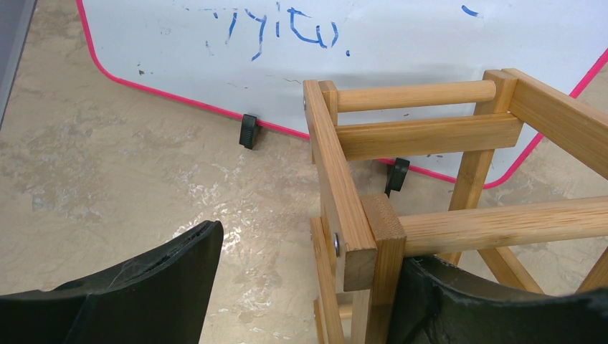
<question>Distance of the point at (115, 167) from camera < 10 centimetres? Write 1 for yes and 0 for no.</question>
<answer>0</answer>
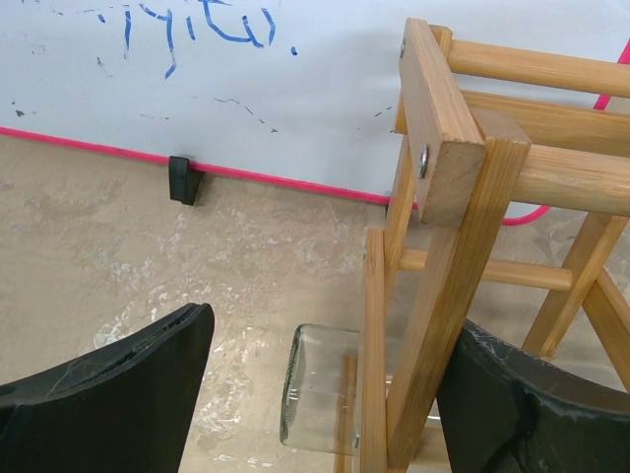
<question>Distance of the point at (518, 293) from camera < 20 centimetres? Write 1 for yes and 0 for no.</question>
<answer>0</answer>
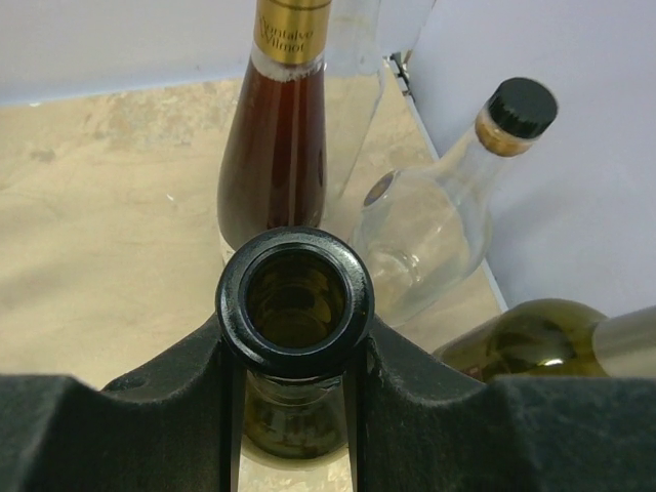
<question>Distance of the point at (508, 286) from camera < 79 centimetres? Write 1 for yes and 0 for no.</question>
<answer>1</answer>
